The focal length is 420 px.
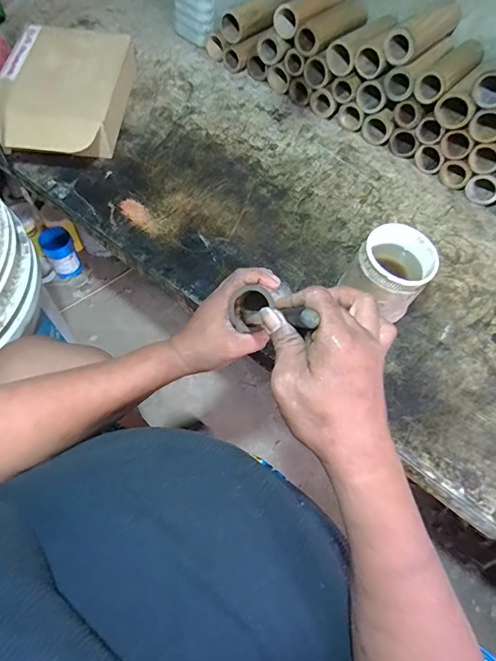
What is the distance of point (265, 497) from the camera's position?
1.169ft

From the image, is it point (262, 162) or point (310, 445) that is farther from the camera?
point (262, 162)

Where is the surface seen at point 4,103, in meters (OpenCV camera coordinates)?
(-0.407, -0.379, 0.694)

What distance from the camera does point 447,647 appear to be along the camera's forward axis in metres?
0.257

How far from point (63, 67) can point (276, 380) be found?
78.3 centimetres

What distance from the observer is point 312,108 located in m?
0.866

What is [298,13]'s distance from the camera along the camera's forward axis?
0.763m

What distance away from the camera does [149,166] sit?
756 mm

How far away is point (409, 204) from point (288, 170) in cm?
22.8

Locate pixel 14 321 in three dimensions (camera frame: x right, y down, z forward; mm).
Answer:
(-378, -14, 674)

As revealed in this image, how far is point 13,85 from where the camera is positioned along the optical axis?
72.1 centimetres

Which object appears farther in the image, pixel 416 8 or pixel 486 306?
pixel 416 8

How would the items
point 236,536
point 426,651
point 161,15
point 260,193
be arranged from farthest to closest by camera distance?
point 161,15 > point 260,193 > point 236,536 > point 426,651

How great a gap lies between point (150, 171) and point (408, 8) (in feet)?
1.928

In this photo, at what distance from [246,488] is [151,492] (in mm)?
80

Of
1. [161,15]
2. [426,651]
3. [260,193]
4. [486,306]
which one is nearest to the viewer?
[426,651]

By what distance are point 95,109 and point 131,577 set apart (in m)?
0.711

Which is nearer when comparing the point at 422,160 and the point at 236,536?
the point at 236,536

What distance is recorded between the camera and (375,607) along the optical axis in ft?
0.894

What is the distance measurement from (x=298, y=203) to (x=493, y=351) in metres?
0.391

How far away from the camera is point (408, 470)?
0.559m

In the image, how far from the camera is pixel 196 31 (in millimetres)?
918

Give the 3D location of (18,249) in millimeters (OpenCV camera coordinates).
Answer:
(-385, -136, 700)
